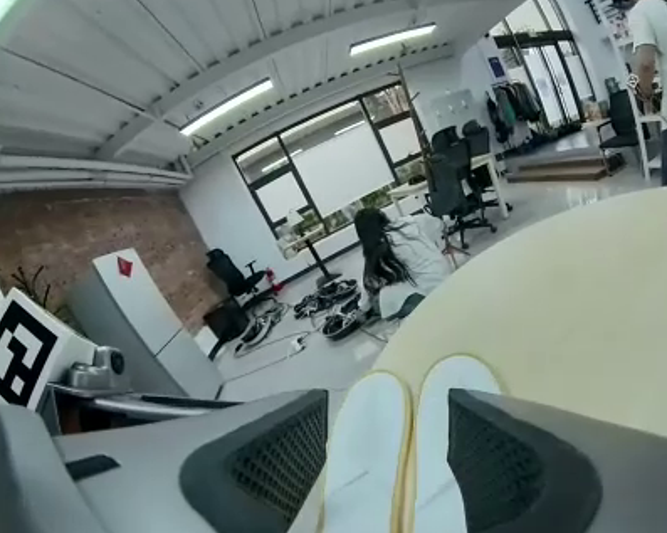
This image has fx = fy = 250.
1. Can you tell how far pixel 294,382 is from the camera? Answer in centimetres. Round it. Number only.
182
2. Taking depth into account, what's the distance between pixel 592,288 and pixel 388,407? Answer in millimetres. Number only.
331
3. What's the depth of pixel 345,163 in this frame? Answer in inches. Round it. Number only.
176
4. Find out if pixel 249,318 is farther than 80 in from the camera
yes
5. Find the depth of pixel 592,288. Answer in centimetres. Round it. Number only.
25
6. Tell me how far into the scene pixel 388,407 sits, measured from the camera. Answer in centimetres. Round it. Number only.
28
